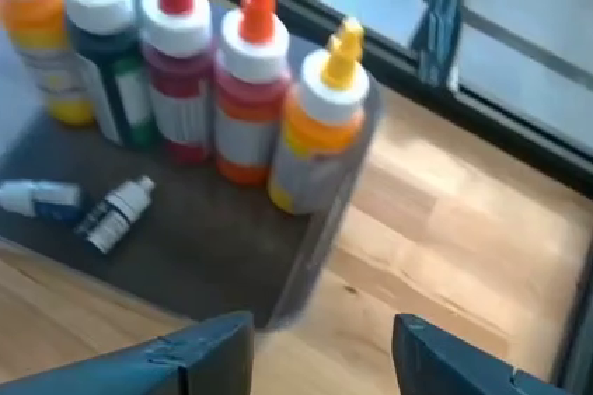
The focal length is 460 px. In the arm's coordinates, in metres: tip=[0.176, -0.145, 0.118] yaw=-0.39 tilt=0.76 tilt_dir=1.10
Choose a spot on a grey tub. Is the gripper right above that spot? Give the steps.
Grey tub: pixel (180, 259)
Going straight down, the gripper lands at: (284, 389)
Error right in the image: about -0.059 m
Error up in the image: about 0.067 m
Image right, in the arm's axes = (cos(yaw), sin(yaw)) = (cos(-0.39), sin(-0.39)) = (0.925, -0.380)
Image up, in the arm's axes = (-sin(yaw), cos(yaw)) = (0.380, 0.925)
Move = error right * image right + error up * image up = -0.059 * (0.925, -0.380) + 0.067 * (0.380, 0.925) = (-0.029, 0.084) m
Goal = tip + move = (0.176, -0.145) + (-0.029, 0.084) = (0.147, -0.061) m
Distance to move = sqrt((-0.029)^2 + 0.084^2) = 0.089 m
Lined up (within 0.02 m)? 0.089 >= 0.02, so no
